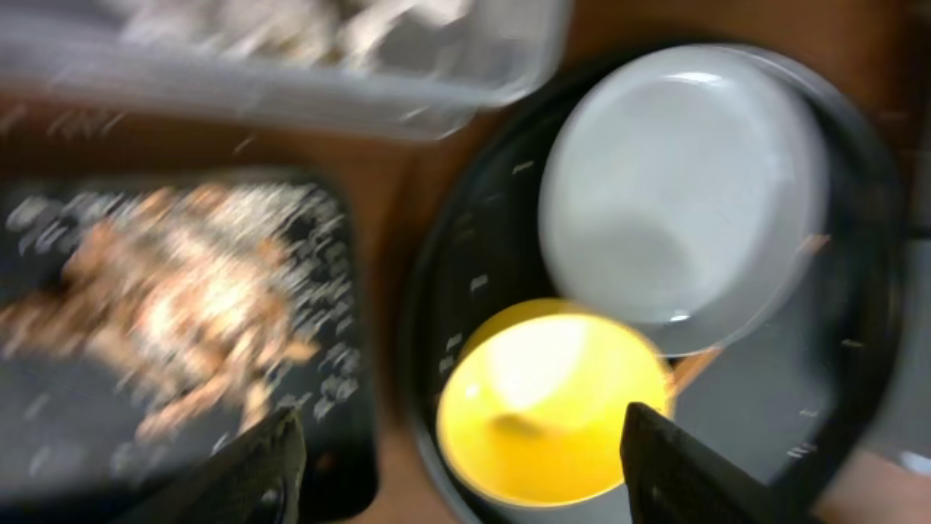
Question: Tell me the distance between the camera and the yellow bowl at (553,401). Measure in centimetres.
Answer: 29.6 centimeters.

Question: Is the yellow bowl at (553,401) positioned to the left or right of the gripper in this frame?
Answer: Right.

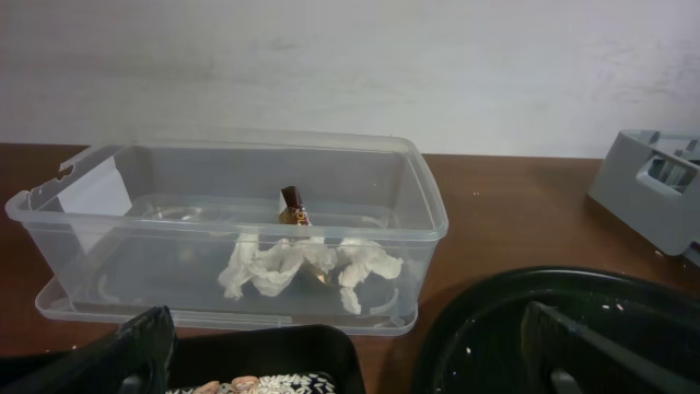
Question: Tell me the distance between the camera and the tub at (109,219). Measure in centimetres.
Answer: 24.0 centimeters.

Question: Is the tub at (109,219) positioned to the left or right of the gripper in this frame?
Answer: Left.

